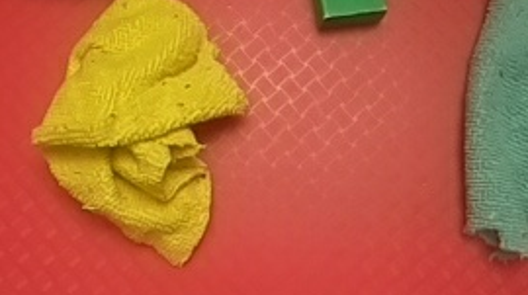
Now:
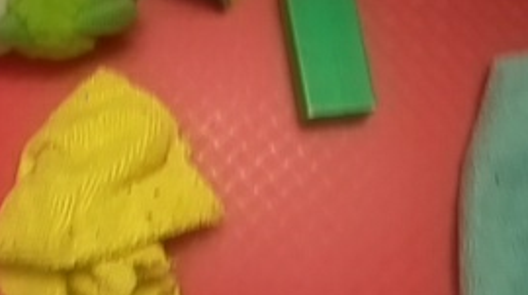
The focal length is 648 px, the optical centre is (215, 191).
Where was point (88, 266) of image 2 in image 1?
[129, 145]
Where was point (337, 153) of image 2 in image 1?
[353, 53]
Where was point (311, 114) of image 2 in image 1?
[328, 17]
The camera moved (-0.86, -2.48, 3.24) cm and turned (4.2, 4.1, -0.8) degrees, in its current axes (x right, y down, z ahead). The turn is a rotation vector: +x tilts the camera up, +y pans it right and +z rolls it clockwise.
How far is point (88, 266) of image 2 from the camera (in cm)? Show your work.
Same point in image 1: (129, 145)
Lens distortion: small
With the camera's turn undone = (129, 145) rotated by (-4.2, -4.1, 0.8) degrees = (82, 191)
Parallax in y = 191 - 266 = -75 px
Pixels from centre = 191 - 191 = 0 px
Depth = (focal length * move down - pixels from centre * move ahead) / parallax = (648 * (-2.48) - 0 * 3.24) / (-75) = (-1607.04 - 0) / (-75) = -1607.04 / (-75) = 21.4 cm
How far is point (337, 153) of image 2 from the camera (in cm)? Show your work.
Same point in image 1: (353, 53)
Lens distortion: small
With the camera's turn undone = (353, 53) rotated by (-4.2, -4.1, 0.8) degrees = (305, 105)
Parallax in y = 105 - 153 = -48 px
Pixels from centre = 105 - 191 = -86 px
Depth = (focal length * move down - pixels from centre * move ahead) / parallax = (648 * (-2.48) - (-86) * 3.24) / (-48) = (-1607.04 - (-278.64)) / (-48) = -1328.4 / (-48) = 27.7 cm
